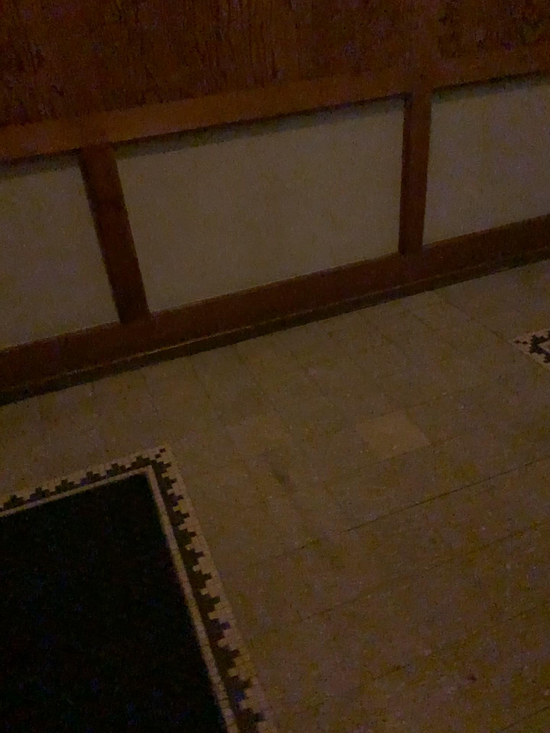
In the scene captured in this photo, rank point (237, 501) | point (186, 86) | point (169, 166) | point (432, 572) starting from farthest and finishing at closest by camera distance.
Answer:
point (169, 166)
point (186, 86)
point (237, 501)
point (432, 572)

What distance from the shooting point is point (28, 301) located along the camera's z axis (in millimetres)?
2252

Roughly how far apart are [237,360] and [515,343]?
1115 millimetres

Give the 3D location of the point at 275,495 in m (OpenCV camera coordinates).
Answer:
(0.00, 0.42, 1.86)

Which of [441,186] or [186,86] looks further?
[441,186]

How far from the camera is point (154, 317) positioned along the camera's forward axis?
97.3 inches

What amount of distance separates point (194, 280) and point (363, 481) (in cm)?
109

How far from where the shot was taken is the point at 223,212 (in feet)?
7.79

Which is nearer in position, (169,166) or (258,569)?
(258,569)

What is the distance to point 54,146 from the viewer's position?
2016mm

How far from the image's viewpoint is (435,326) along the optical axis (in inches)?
102

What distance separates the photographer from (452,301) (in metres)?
2.77

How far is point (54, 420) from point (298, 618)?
1.22 metres

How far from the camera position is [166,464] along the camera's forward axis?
2004mm

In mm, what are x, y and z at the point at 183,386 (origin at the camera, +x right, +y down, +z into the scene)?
(-350, 108, 2361)

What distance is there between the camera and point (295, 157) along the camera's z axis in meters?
2.36

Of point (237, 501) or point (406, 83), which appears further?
point (406, 83)

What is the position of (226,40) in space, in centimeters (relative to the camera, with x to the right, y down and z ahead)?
(-16, -107, 204)

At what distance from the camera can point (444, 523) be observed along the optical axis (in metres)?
1.71

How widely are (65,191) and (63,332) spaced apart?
0.54 meters

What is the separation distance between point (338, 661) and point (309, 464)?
2.17 ft

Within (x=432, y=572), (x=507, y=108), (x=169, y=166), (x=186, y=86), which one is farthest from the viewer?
(x=507, y=108)

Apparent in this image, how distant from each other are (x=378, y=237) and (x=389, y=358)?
593 mm
